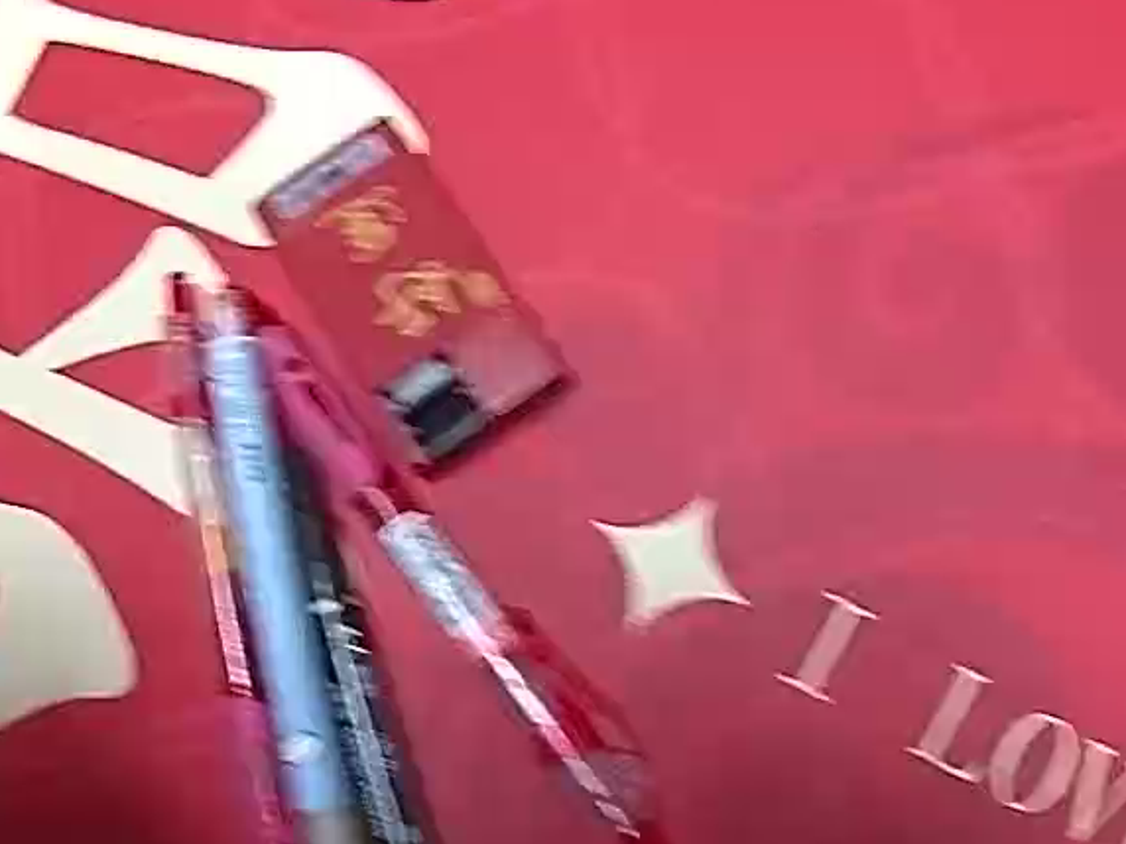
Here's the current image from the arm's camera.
**Question:** Give the pixel coordinates of a flat red packet.
**Answer:** (414, 290)

